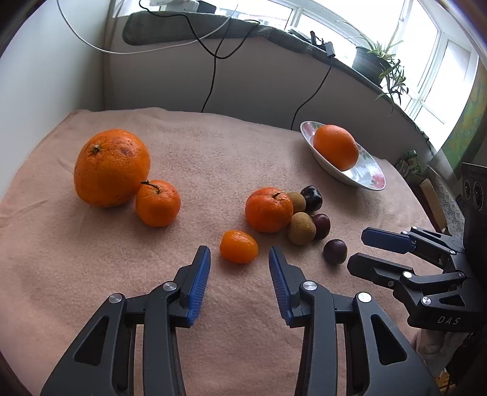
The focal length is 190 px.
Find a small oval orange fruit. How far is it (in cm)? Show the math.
Pixel: (239, 246)
Edges: (220, 243), (258, 252)
Size in pixels = sqrt((258 - 220)**2 + (252 - 243)**2) = 39 px
Real size ~ 2.9 cm
Distance from the camera = focal length * real size / size in pixels = 190 * 2.9 / 39 = 14.1 cm
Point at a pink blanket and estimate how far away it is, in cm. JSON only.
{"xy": [213, 152], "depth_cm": 21.6}
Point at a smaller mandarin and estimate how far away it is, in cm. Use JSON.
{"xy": [158, 203], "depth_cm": 12.6}
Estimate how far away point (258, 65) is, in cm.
33.7
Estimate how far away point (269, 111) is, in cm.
43.2
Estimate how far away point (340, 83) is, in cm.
38.3
